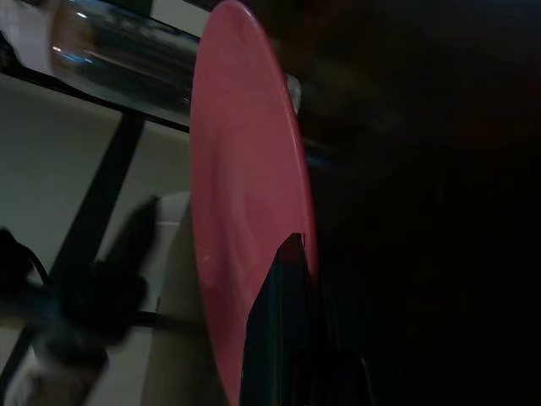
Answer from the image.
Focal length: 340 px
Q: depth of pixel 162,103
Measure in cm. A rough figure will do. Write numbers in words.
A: Twenty-nine centimetres.
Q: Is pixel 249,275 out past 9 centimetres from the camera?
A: Yes.
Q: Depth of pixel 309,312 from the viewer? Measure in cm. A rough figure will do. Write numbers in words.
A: Seven centimetres.
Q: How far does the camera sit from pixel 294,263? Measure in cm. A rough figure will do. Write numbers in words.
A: Eight centimetres.
